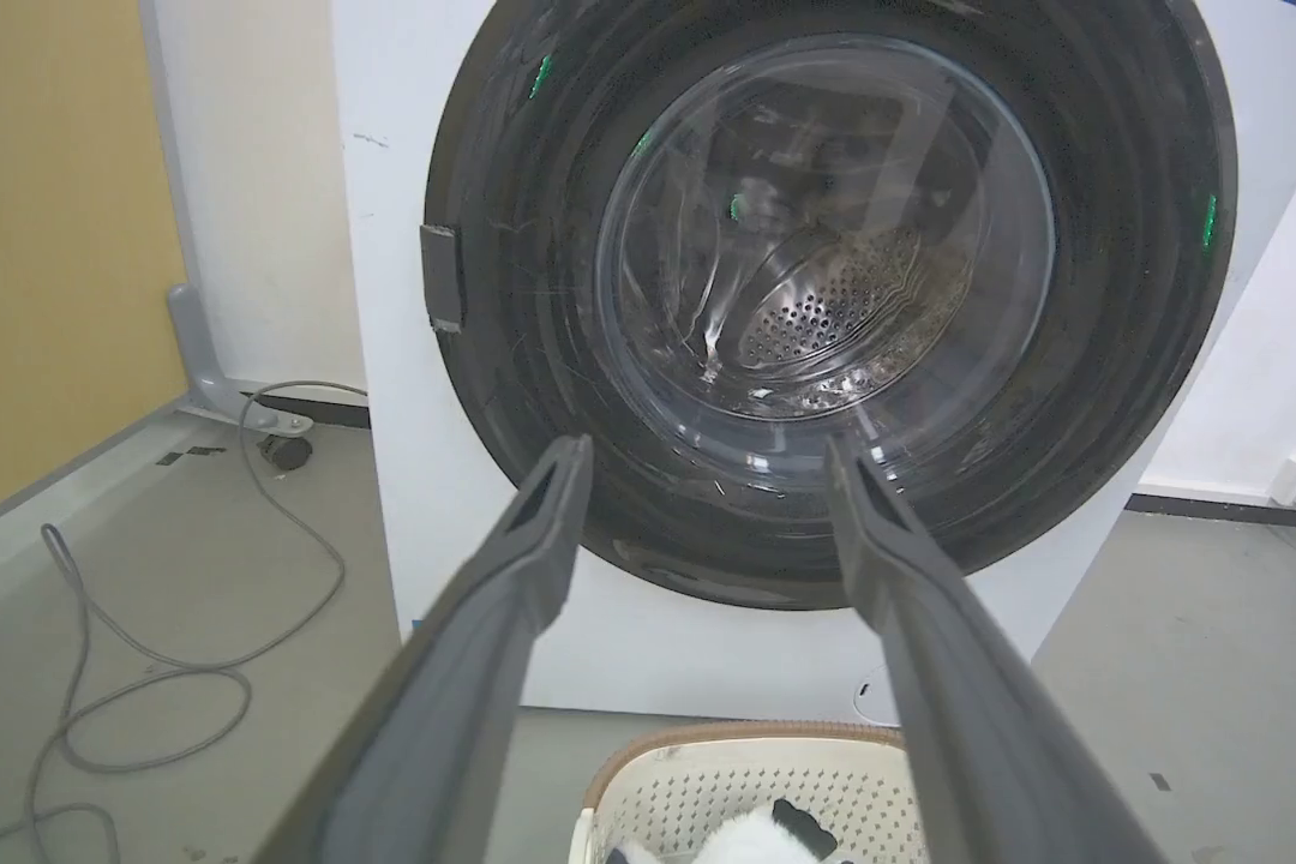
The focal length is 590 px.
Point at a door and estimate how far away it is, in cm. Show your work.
Location: (1133, 299)
Edge pixels: (427, 305), (1215, 305)
Size in the image = 1215 - 427 = 788 px
Actual size ≈ 48.5 cm
Depth = focal length * actual size / size in the image = 590 * 48.5 / 788 = 36.3 cm
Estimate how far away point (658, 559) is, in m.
0.453
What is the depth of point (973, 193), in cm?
40.0
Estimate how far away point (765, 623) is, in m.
0.543
